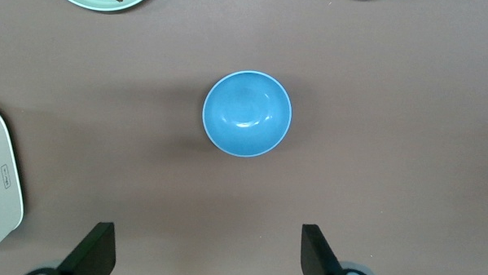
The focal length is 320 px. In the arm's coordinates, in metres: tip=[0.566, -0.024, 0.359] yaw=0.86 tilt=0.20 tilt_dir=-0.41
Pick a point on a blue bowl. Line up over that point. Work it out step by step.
Blue bowl: pixel (248, 111)
Spot straight below the gripper: (209, 92)
Error right in the picture ≈ 0.062 m
Error up in the picture ≈ -0.039 m
Picture right, in the arm's axes = (cos(yaw), sin(yaw)) = (cos(0.86), sin(0.86)) = (0.652, 0.758)
Picture up, in the arm's axes = (-sin(yaw), cos(yaw)) = (-0.758, 0.652)
Move = error right × picture right + error up × picture up = 0.062 × (0.652, 0.758) + (-0.039) × (-0.758, 0.652) = (0.070, 0.022) m
Goal = tip + move = (0.566, -0.024) + (0.070, 0.022) = (0.636, -0.002) m
Length of the move = √(0.070² + 0.022²) = 0.073 m
Lined up before moving (within 0.02 m)? 0.073 ≥ 0.02, so no
